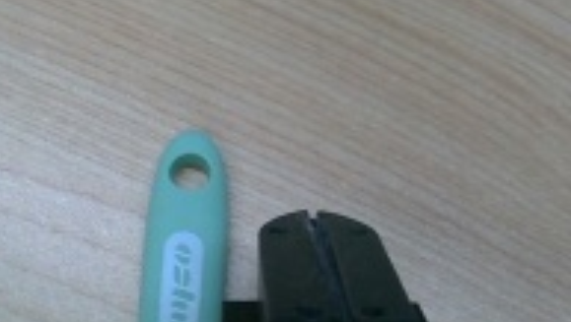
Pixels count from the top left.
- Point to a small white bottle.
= not in frame
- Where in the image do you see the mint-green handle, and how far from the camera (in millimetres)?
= column 178, row 299, 113 mm
